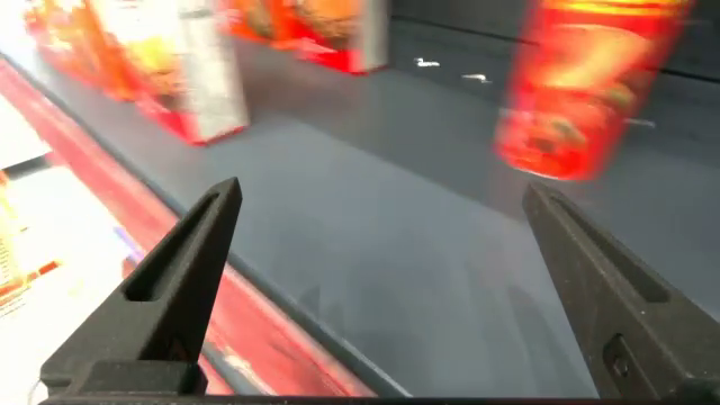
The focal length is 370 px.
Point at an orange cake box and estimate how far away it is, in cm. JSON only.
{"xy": [339, 27], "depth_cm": 40.9}
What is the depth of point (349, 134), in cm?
32.8
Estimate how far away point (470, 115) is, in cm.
35.2
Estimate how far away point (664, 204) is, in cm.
27.2
